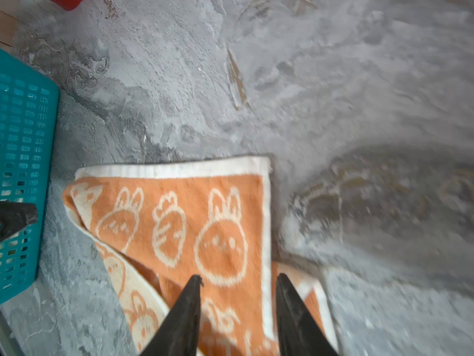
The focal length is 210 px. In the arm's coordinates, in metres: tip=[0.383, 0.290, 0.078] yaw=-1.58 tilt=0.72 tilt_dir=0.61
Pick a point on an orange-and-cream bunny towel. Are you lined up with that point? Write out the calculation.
Orange-and-cream bunny towel: pixel (173, 222)
Going straight down, the gripper lands at: (272, 252)
Offset right in the image ≈ -0.091 m
Offset up in the image ≈ 0.015 m
Image right, in the arm's axes = (cos(yaw), sin(yaw)) = (cos(-1.58), sin(-1.58)) = (-0.009, -1.000)
Image up, in the arm's axes = (-sin(yaw), cos(yaw)) = (1.000, -0.009)
Move = offset right · image right + offset up · image up = -0.091 · (-0.009, -1.000) + 0.015 · (1.000, -0.009) = (0.016, 0.091) m
Goal = tip + move = (0.383, 0.290) + (0.016, 0.091) = (0.399, 0.381) m
Length of the move = √(0.016² + 0.091²) = 0.092 m
Lined up (within 0.02 m)? 0.092 ≥ 0.02, so no
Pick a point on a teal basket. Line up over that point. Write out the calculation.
Teal basket: pixel (7, 96)
Going straight down, the gripper lands at: (272, 252)
Offset right in the image ≈ -0.306 m
Offset up in the image ≈ 0.146 m
Image right, in the arm's axes = (cos(yaw), sin(yaw)) = (cos(-1.58), sin(-1.58)) = (-0.009, -1.000)
Image up, in the arm's axes = (-sin(yaw), cos(yaw)) = (1.000, -0.009)
Move = offset right · image right + offset up · image up = -0.306 · (-0.009, -1.000) + 0.146 · (1.000, -0.009) = (0.149, 0.305) m
Goal = tip + move = (0.383, 0.290) + (0.149, 0.305) = (0.532, 0.595) m
Length of the move = √(0.149² + 0.305²) = 0.339 m
Lined up before the move (within 0.02 m)? 0.339 ≥ 0.02, so no
